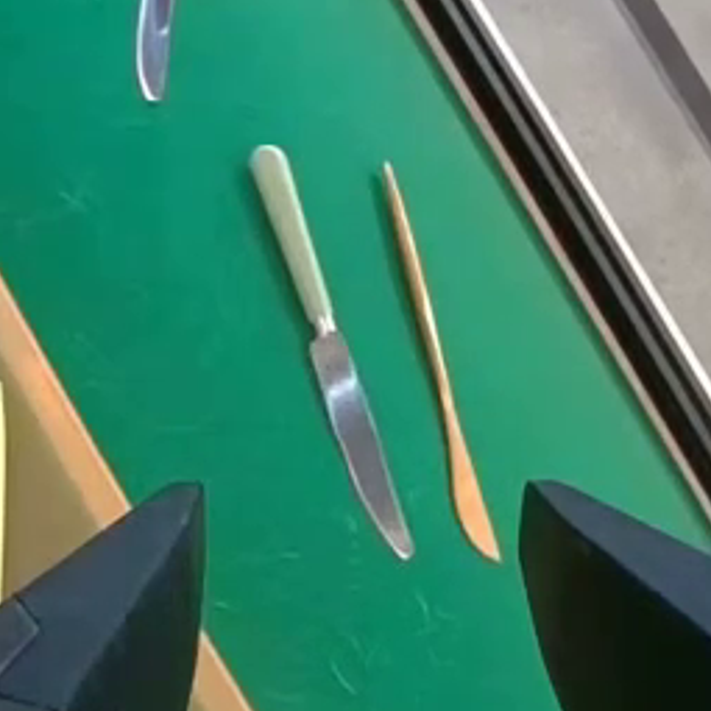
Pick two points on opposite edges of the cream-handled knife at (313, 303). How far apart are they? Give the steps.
Physical span ~ 21.6 cm
Opposite edges: (262, 149), (397, 554)
Span in pixels = sqrt((397 - 262)**2 + (554 - 149)**2) = 427 px
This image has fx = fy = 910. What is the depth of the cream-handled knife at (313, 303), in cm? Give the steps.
Depth = focal length * physical span / span in pixels = 910 * 21.6 / 427 = 46.0 cm
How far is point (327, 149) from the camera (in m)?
0.492
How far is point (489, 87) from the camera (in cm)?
52.5
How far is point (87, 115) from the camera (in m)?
0.462
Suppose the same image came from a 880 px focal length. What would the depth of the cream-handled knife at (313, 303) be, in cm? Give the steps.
Depth = focal length * physical span / span in pixels = 880 * 21.6 / 427 = 44.5 cm
